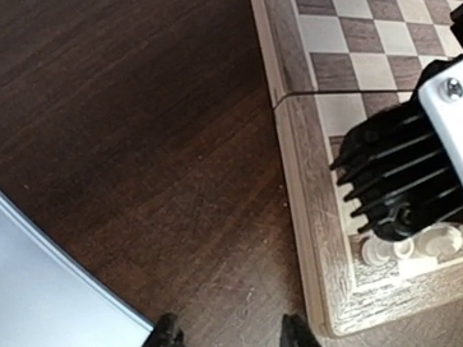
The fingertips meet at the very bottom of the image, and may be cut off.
The along-axis distance from the fingertips to the board @ (351, 14) works out to 23.5 cm.
Measured sideways from the fingers, the position of the board @ (351, 14) is 8.5 cm right.
For the jaws to point directly at the board @ (351, 14), the camera frame direction is up.
